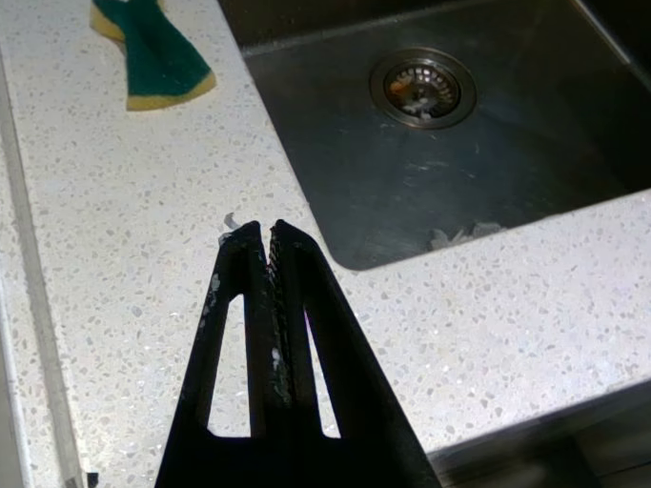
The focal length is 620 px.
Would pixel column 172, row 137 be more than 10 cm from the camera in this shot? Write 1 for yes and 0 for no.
1

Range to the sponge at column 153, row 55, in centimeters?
36.6 cm

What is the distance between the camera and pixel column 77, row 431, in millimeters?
254 mm

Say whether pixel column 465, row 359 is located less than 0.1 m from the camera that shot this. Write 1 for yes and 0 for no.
0

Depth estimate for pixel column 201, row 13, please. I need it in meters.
0.399 m

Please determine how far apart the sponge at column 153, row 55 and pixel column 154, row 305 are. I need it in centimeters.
16.4 cm

